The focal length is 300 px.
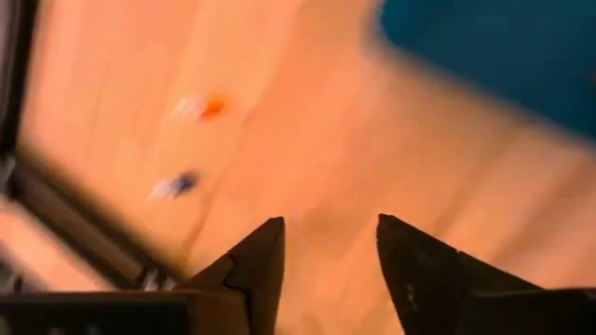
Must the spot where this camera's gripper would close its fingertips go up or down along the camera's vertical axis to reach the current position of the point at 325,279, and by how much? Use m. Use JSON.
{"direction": "down", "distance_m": 0.087}

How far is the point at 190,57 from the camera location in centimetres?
29.6

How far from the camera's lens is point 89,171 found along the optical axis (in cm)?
37.3

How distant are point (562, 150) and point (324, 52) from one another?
0.623ft

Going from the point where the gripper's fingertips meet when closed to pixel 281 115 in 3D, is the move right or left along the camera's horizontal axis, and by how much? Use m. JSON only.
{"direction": "left", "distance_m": 0.027}

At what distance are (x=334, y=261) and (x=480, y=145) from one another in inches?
6.25

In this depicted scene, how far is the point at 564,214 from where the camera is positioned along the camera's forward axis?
0.710 ft

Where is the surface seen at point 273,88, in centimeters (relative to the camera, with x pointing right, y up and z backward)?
(-2.5, 7.4, -27.4)

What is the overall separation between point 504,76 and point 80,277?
0.520 metres

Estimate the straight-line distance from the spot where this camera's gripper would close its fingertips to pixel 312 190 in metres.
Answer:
0.170

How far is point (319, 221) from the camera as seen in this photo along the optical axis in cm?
28.3

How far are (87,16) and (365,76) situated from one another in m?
0.315

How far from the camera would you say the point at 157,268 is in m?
0.354

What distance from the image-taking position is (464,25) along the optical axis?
0.216 metres

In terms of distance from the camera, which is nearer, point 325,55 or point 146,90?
point 325,55

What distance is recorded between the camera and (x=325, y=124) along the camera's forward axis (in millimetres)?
264

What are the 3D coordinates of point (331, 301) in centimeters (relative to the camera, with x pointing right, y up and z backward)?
(3.1, -12.8, -29.4)

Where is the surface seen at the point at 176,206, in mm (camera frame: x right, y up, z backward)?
(-139, -40, -337)

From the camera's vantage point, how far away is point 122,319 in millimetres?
36

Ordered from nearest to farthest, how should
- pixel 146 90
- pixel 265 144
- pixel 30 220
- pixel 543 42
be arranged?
pixel 543 42 → pixel 265 144 → pixel 146 90 → pixel 30 220

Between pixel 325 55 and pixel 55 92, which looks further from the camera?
pixel 55 92

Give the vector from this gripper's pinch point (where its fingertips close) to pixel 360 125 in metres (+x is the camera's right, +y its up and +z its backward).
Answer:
(0.041, 0.057, -0.145)

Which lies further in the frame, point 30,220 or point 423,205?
point 30,220

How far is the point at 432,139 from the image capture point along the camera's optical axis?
237 mm

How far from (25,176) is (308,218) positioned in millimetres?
384

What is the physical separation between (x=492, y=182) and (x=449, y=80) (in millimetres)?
85

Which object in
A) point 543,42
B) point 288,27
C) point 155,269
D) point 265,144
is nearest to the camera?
point 543,42
